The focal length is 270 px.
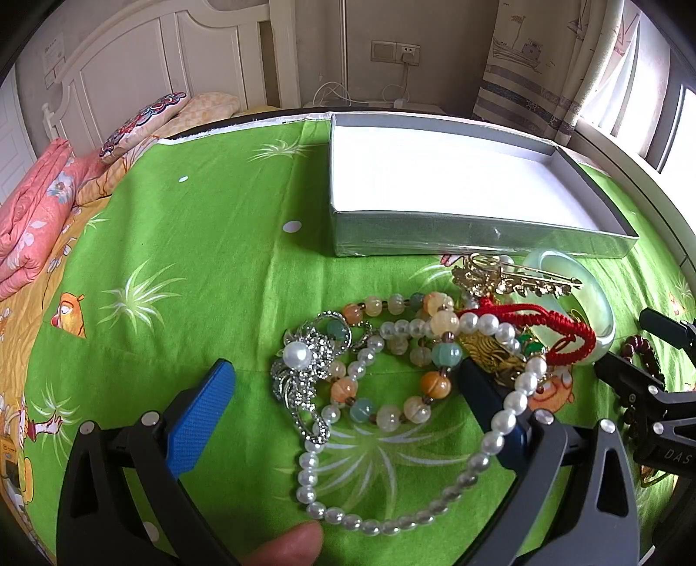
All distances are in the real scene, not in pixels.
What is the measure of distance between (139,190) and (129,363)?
7.97 inches

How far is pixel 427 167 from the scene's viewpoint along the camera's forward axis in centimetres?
21.3

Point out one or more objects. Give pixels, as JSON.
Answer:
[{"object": "tangled pearl necklace", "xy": [496, 436]}]

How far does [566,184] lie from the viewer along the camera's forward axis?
0.223 m

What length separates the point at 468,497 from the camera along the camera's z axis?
77 millimetres

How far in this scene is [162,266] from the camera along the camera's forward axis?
15.2 cm

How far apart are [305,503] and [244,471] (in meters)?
0.028

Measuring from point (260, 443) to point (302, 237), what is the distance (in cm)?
11.9

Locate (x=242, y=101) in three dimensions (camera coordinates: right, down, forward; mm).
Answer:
(-390, -689, 767)

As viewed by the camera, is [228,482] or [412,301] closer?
[228,482]

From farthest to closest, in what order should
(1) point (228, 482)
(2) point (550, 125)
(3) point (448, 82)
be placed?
(3) point (448, 82) → (2) point (550, 125) → (1) point (228, 482)

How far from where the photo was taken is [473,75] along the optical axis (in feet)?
2.243

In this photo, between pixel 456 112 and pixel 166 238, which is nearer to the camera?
pixel 166 238

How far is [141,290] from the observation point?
0.454ft

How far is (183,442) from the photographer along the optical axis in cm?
6.2

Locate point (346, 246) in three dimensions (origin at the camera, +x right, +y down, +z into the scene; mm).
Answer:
(0, -22, 147)

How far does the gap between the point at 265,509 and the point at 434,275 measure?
0.144 m

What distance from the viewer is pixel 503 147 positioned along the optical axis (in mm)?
246
